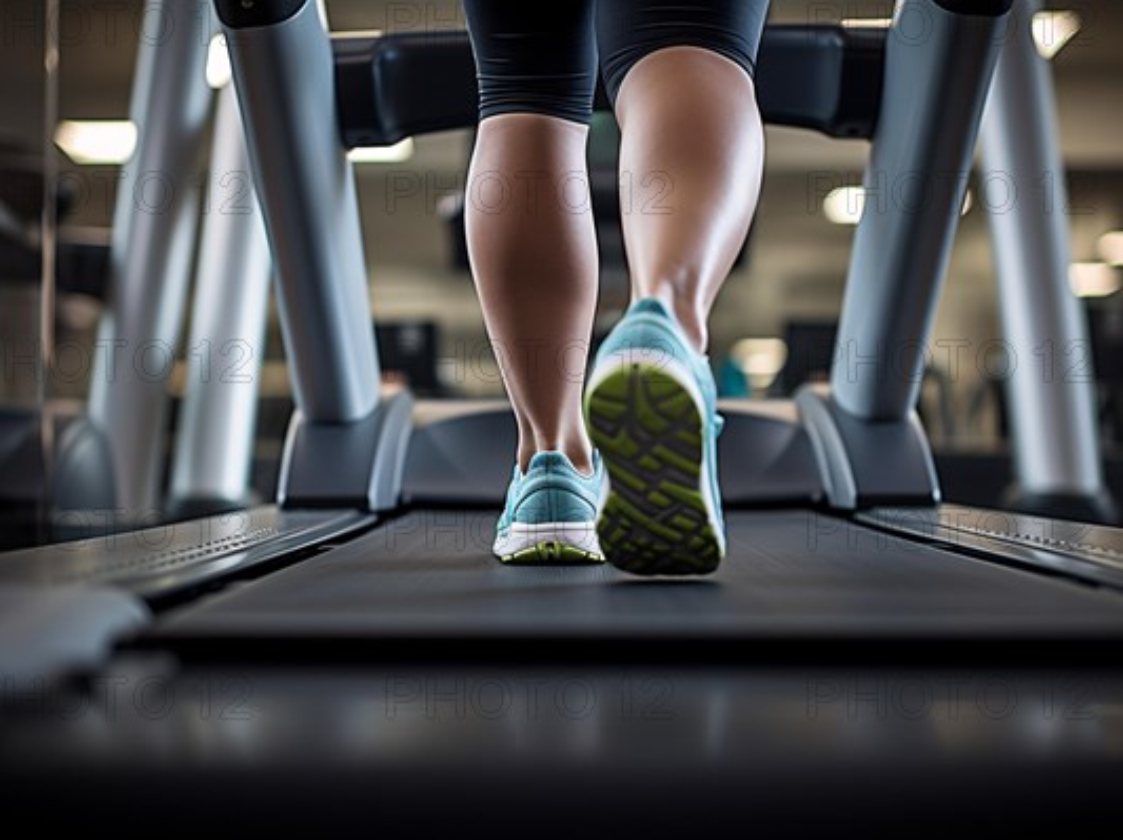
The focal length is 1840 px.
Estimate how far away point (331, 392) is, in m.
2.109
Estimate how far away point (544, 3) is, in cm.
141.6
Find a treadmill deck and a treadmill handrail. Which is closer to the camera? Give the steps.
Treadmill deck: at (618, 603), depth: about 119.6 cm
Treadmill handrail: at (451, 85), depth: about 204.3 cm
Comparison: 119.6 < 204.3
Closer to the camera: treadmill deck
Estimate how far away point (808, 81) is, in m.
2.058
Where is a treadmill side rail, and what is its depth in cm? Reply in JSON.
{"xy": [1077, 550], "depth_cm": 144.1}
